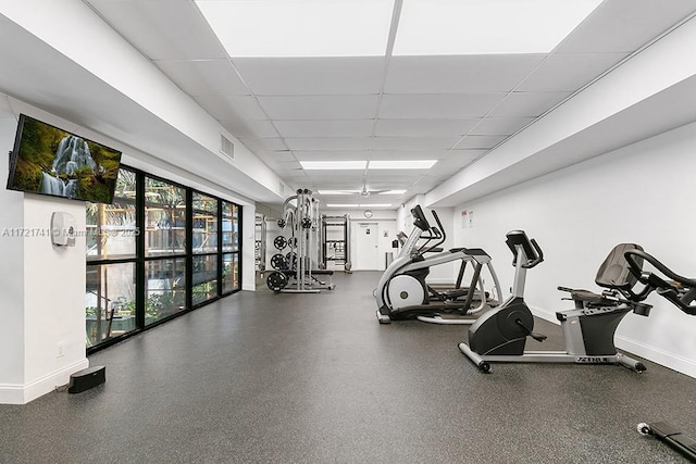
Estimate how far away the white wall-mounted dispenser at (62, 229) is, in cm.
260.7
